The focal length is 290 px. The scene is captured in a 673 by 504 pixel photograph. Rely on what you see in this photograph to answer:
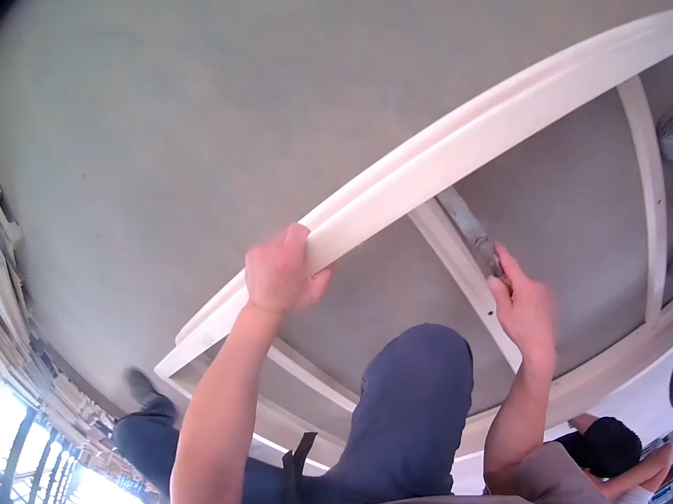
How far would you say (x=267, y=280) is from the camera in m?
0.347

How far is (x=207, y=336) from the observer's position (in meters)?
0.492

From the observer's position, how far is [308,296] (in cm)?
35.9

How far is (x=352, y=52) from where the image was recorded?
1.121 feet

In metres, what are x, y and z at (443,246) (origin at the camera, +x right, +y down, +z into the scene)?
(0.169, -0.010, 0.436)

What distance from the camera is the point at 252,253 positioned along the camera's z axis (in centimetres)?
36.0

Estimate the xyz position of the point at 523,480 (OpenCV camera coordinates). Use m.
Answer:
(0.224, 0.286, 0.212)

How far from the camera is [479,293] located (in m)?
0.464

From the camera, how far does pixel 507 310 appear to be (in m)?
0.313

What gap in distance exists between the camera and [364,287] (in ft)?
1.794

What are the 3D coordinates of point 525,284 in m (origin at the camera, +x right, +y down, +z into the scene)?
(0.241, 0.039, 0.310)

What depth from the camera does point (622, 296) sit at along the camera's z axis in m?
0.449

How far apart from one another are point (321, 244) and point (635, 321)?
98.3 centimetres

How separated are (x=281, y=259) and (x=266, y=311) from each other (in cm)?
6.8
